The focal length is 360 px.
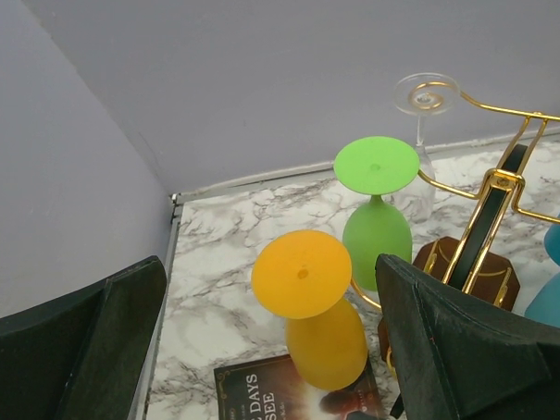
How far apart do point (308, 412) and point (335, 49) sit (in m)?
0.51

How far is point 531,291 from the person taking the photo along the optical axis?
482 millimetres

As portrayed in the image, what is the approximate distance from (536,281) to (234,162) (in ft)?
1.77

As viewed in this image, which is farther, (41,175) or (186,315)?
(186,315)

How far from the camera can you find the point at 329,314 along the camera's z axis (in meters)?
0.29

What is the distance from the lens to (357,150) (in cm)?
34.0

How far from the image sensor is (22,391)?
0.227ft

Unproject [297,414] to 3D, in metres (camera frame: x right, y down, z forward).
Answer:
(0.022, 0.257, 0.446)

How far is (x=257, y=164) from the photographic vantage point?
0.73m

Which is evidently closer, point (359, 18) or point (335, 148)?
point (359, 18)

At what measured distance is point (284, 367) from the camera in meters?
0.48

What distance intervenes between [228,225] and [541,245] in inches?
19.94

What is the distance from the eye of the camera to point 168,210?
76.7 cm

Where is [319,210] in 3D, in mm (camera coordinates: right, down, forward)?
(72, 1, 652)

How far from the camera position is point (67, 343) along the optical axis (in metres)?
0.08

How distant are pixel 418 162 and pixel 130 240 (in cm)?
48.9

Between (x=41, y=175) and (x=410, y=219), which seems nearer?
(x=41, y=175)

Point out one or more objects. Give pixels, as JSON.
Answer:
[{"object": "orange wine glass", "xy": [307, 301]}, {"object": "green glass", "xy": [377, 208]}]
